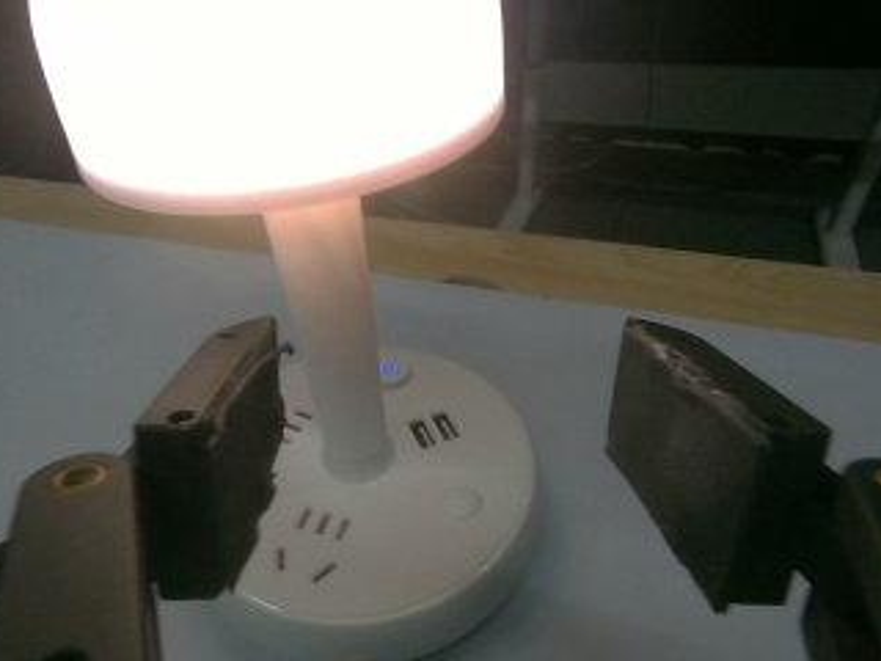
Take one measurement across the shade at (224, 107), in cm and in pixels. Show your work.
True size ≈ 8.0 cm
Opposite edges: (59, 107), (499, 107)
Apparent size = 499 − 59 = 440 px
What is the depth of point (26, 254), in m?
0.392
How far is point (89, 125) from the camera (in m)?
0.103
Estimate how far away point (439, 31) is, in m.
0.098
